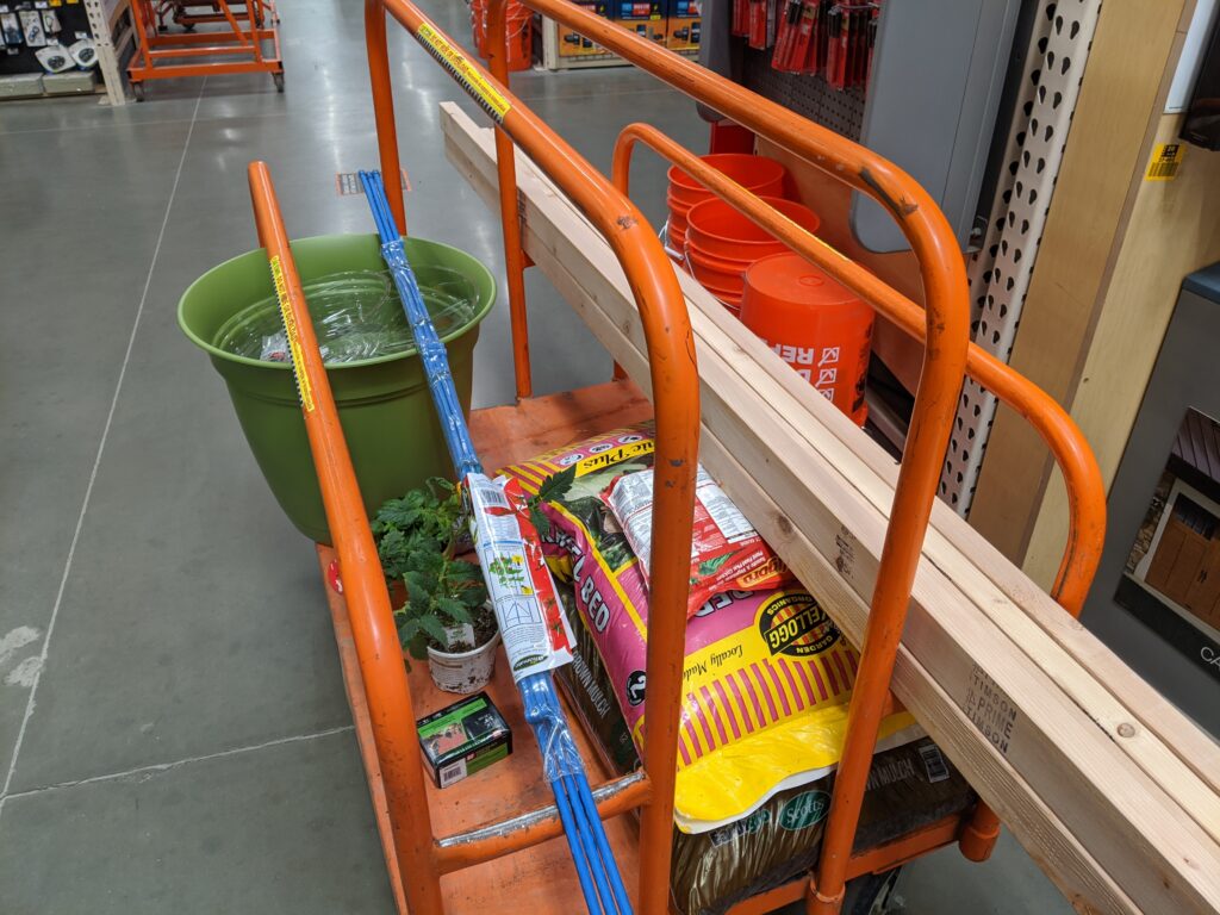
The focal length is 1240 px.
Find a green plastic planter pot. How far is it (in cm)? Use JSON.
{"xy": [356, 386], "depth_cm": 173.2}
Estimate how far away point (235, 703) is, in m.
2.00
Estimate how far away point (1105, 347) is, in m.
1.78
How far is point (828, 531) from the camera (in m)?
1.39
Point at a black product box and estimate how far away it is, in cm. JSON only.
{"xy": [464, 739], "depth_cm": 160.0}
